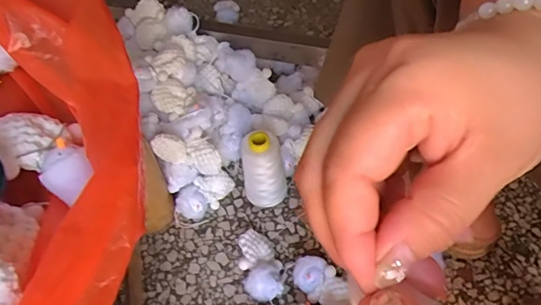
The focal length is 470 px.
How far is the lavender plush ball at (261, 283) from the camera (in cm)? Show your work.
Opposite edges: (262, 260), (262, 302)
Actual size: about 4.8 cm
Apparent size = 302 - 260 = 42 px
Distance from the camera = focal length * actual size / apparent size = 470 * 4.8 / 42 = 53.7 cm
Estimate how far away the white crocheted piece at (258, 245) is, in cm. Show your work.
Opposite edges: (250, 228), (265, 259)
Actual size: about 4.2 cm
Apparent size = sqrt((265 - 250)^2 + (259 - 228)^2) = 34 px
Distance from the camera = focal length * actual size / apparent size = 470 * 4.2 / 34 = 58.1 cm
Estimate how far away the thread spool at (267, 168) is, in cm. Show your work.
Opposite edges: (257, 130), (269, 207)
Actual size: about 9.9 cm
Apparent size = sqrt((269 - 257)^2 + (207 - 130)^2) = 78 px
Distance from the camera = focal length * actual size / apparent size = 470 * 9.9 / 78 = 59.7 cm
